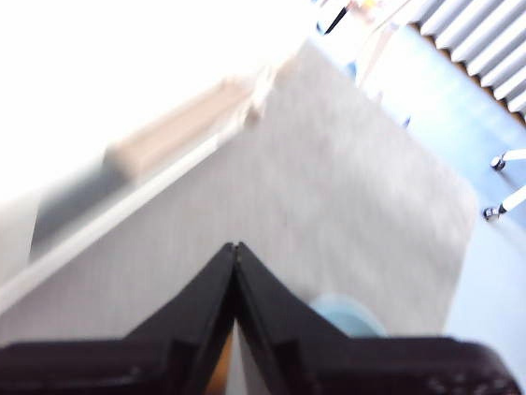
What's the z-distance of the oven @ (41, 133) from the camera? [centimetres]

23.8

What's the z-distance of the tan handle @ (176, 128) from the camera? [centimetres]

29.9

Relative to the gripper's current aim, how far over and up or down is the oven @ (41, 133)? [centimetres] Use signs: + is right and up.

[-10.8, 0.7]

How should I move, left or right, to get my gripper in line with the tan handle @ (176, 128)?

left

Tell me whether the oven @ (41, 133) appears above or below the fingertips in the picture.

above

